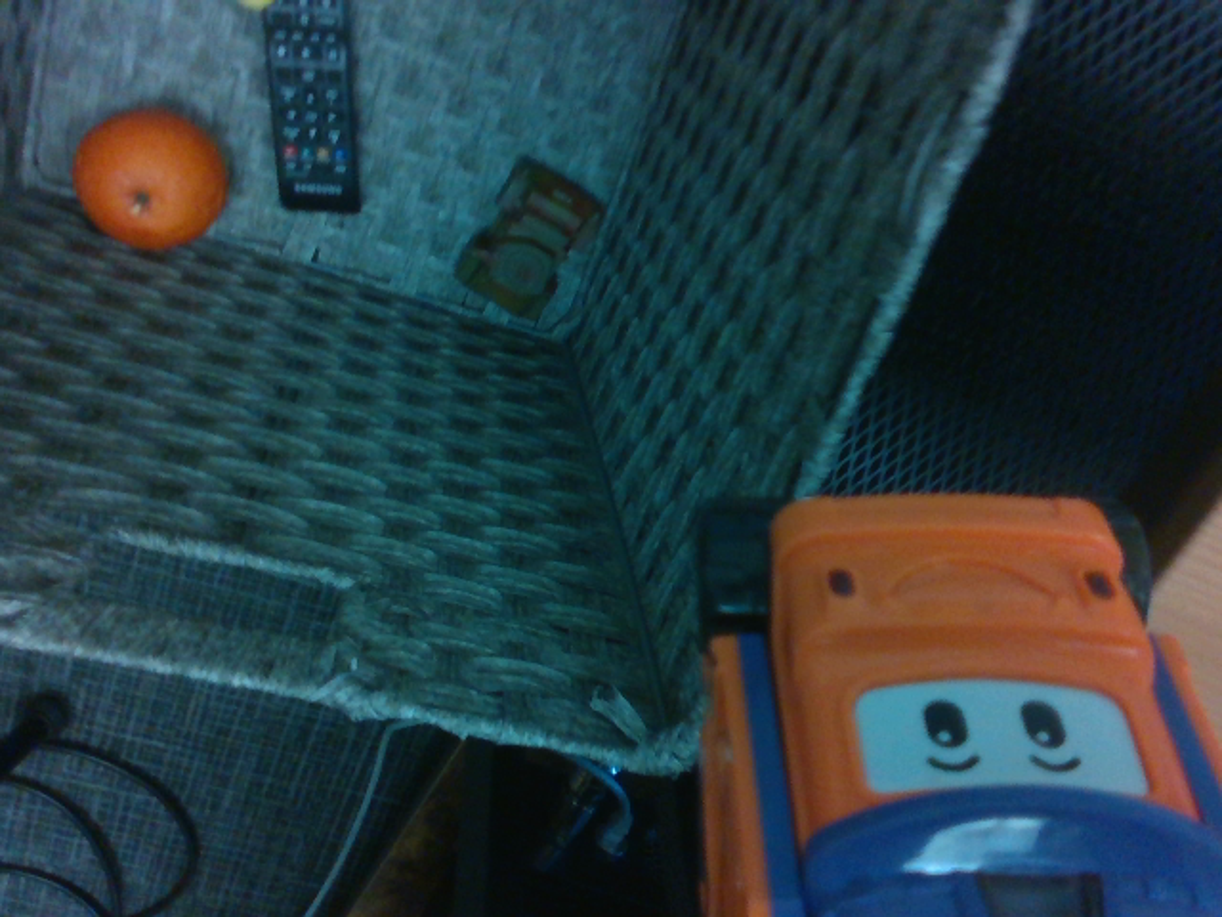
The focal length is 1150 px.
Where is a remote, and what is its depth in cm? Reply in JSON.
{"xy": [314, 115], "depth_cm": 64.2}
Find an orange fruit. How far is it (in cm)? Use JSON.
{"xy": [149, 180], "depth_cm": 61.2}
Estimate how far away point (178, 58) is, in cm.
63.8
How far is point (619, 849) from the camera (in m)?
0.791
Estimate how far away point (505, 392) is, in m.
0.650
